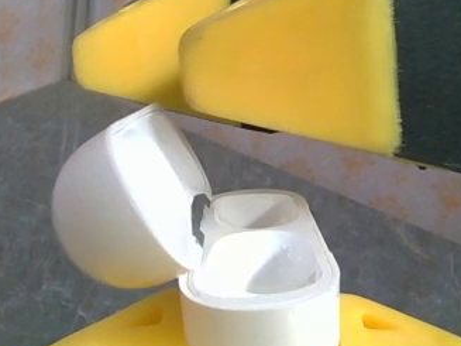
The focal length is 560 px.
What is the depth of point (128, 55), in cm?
17.0
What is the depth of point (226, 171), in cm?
73.7
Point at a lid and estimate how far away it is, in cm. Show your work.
Position in the image: (126, 192)
Opposite edges: (93, 138), (172, 277)
Apparent span = √((172 - 93)² + (277 - 138)²) = 160 px
True span ≈ 2.1 cm
Depth = focal length · true span / apparent span = 560 · 2.1 / 160 = 7.3 cm
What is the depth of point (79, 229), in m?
0.073
